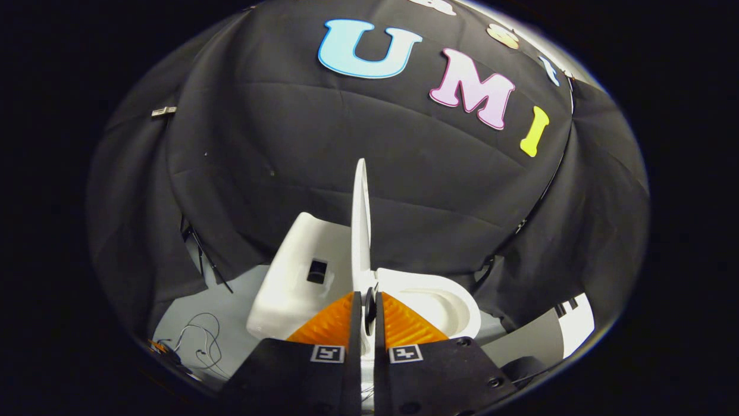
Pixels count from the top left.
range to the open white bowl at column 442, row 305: 60.8 cm.
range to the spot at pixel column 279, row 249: 35.5 cm.
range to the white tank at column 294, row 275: 31.6 cm.
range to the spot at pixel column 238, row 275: 77.3 cm.
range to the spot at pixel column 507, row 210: 88.3 cm.
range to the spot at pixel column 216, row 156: 53.6 cm.
